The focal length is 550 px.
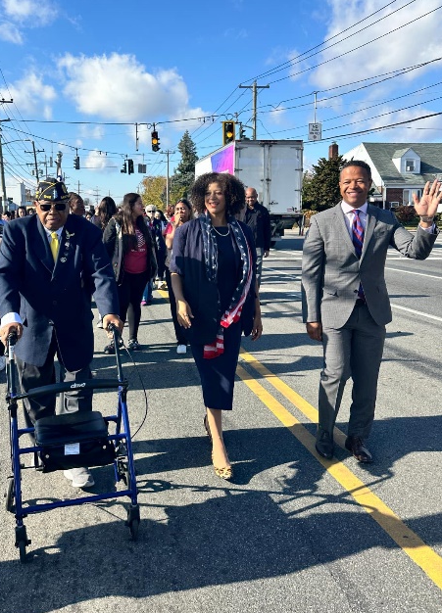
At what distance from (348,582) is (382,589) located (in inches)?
6.2

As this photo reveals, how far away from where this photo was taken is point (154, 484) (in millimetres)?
3648

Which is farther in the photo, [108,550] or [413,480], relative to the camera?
[413,480]

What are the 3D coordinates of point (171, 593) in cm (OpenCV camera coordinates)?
(-23, 133, 257)

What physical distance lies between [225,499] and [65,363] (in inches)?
52.0

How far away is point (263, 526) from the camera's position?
10.3 feet

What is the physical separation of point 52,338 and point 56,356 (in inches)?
16.5

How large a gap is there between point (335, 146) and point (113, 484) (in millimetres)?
52438

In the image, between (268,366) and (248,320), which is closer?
(248,320)

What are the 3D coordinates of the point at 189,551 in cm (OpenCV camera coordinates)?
(-16, 128, 289)

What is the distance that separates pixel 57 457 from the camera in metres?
2.94

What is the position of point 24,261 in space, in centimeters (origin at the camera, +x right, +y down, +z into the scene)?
(-122, -28, 342)

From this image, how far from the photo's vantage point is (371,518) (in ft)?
10.4

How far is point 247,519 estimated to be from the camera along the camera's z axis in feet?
10.5

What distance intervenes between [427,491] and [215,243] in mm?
2101

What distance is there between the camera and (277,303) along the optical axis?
11.2m

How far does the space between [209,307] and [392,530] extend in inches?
68.8

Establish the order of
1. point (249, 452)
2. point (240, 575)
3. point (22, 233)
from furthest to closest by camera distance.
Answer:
point (249, 452) → point (22, 233) → point (240, 575)

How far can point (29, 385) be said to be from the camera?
3.59m

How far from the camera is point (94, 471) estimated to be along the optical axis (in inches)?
151

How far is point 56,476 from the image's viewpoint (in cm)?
380

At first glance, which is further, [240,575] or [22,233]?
[22,233]

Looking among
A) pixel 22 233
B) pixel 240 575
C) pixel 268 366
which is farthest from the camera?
pixel 268 366
